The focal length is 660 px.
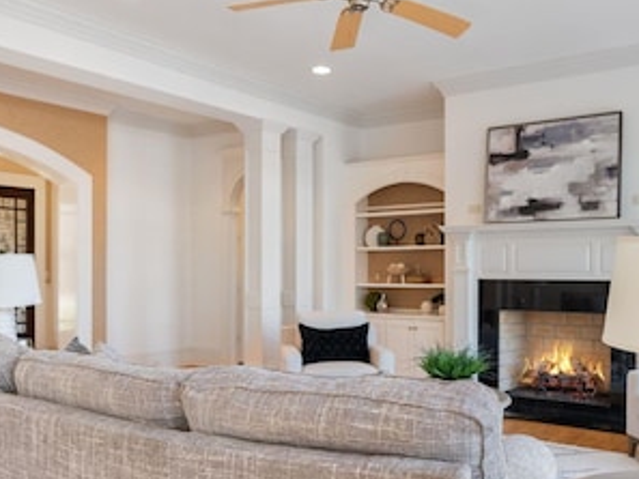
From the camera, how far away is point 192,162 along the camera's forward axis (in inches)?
332

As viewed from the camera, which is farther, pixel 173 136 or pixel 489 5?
pixel 173 136

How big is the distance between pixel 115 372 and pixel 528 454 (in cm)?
118

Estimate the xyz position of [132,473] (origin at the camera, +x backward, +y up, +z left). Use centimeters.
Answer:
(-166, -58, 45)

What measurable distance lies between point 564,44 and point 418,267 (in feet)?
9.35

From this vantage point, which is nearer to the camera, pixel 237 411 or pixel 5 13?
pixel 237 411

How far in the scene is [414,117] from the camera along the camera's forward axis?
7008 mm

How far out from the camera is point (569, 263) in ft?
17.0

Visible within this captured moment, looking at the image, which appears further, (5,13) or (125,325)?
(125,325)

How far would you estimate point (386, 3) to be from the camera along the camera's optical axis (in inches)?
134

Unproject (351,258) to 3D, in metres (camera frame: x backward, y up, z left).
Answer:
(-7.11, -0.22, -0.38)

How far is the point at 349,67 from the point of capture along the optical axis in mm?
5680

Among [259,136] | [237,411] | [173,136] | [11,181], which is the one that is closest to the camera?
[237,411]

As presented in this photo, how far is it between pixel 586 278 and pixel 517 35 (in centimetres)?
194

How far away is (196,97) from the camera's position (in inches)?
229

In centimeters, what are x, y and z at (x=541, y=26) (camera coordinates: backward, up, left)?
(-461, 148, -157)

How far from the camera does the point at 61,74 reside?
509 centimetres

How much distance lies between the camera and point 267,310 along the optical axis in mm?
6511

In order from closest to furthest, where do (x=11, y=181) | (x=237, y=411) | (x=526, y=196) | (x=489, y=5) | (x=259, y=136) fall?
(x=237, y=411) < (x=489, y=5) < (x=526, y=196) < (x=259, y=136) < (x=11, y=181)

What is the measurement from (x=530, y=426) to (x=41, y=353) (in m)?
3.79

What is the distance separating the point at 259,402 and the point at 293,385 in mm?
91

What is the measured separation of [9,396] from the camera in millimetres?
2191

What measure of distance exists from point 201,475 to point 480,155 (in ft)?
15.6
